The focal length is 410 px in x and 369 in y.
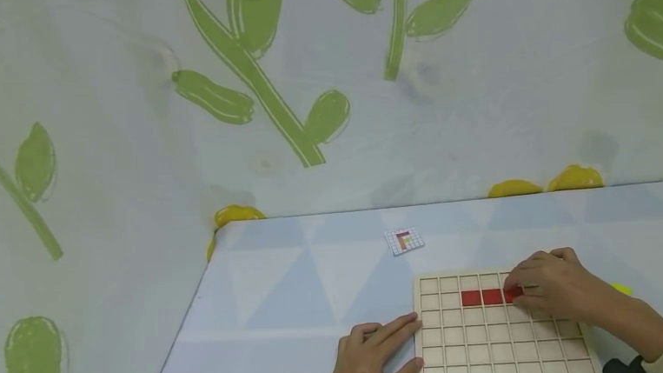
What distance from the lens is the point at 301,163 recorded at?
0.704m

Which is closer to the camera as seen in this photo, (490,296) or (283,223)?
(490,296)

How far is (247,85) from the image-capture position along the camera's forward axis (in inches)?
24.67

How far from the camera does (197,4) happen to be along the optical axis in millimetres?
559

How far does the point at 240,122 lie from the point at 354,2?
0.844ft

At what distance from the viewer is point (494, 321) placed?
501mm

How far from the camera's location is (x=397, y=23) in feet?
1.768

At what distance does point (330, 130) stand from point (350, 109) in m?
0.050

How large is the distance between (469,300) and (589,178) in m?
0.324

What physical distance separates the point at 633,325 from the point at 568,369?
109 mm

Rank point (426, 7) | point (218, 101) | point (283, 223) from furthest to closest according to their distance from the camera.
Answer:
point (283, 223)
point (218, 101)
point (426, 7)

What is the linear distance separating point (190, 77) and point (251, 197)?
244 millimetres

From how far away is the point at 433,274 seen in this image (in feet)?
1.915

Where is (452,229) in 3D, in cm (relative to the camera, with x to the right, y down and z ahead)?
(20.0, 7.7, 65.0)

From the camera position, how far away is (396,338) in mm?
504

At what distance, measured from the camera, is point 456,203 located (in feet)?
2.296

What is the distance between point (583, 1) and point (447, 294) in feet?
1.452

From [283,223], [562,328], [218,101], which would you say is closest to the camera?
[562,328]

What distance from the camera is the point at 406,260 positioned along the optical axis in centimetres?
62.1

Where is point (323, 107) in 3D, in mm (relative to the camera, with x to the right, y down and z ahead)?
(-9, -129, 635)

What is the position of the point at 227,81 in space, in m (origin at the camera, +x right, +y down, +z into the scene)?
(-0.140, -0.159, 0.625)

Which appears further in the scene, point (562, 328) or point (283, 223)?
point (283, 223)

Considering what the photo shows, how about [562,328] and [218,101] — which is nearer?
[562,328]
